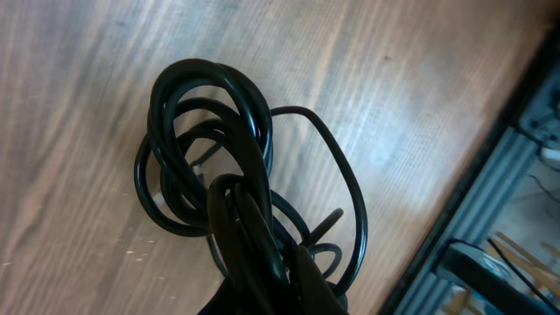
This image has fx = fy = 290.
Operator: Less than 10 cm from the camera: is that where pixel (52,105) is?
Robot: Nope.
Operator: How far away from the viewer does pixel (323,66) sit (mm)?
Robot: 238 mm.
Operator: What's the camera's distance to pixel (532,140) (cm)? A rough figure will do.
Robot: 29 cm.
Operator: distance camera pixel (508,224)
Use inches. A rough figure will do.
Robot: 65 in.
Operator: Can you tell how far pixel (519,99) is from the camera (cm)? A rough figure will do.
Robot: 29 cm.
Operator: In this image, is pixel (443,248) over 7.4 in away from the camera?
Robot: Yep.
